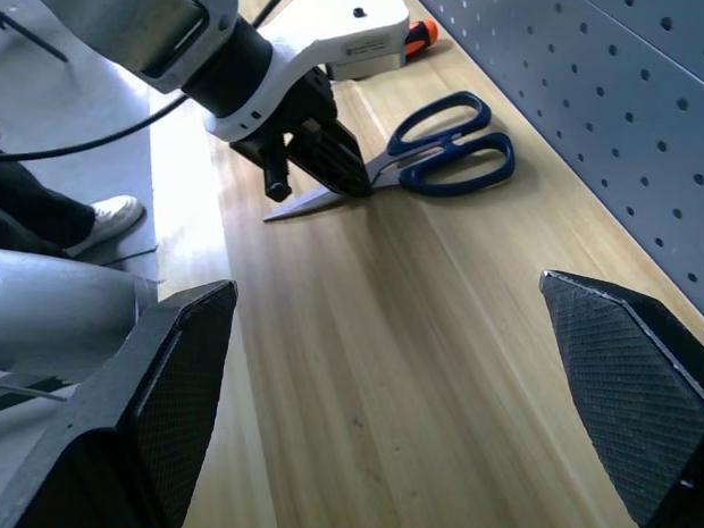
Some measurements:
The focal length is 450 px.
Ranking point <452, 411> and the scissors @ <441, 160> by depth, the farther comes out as the scissors @ <441, 160>.
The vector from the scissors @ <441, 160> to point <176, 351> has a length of 26.4 cm.
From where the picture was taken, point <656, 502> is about 6.7 cm away.
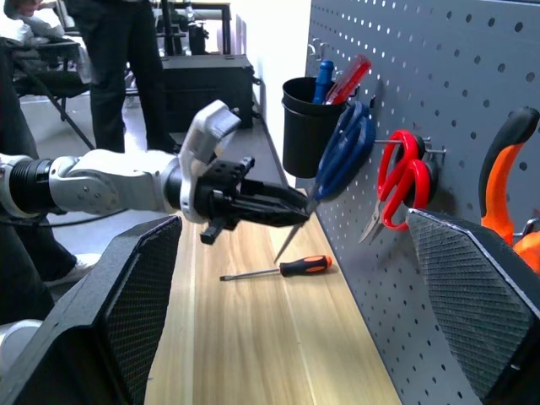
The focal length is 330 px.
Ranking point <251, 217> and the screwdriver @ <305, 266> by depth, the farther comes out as the screwdriver @ <305, 266>.
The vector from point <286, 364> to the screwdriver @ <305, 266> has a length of 16.1 cm.
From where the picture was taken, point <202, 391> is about 36.9 cm away.
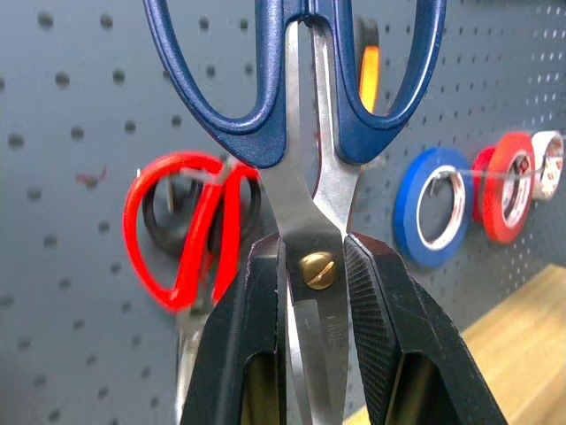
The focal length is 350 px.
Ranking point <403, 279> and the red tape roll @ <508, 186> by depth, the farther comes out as the red tape roll @ <508, 186>.
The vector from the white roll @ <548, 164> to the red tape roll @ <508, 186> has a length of 10.5 cm.
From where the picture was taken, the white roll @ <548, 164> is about 42.2 cm away.
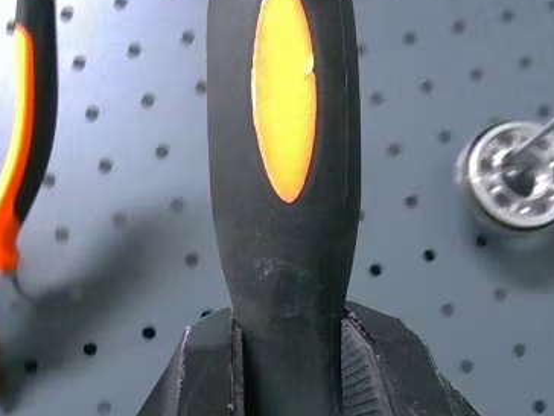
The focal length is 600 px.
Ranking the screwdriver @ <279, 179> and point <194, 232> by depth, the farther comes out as point <194, 232>.
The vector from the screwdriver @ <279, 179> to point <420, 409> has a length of 3.7 cm.
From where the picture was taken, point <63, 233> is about 24.7 cm away.
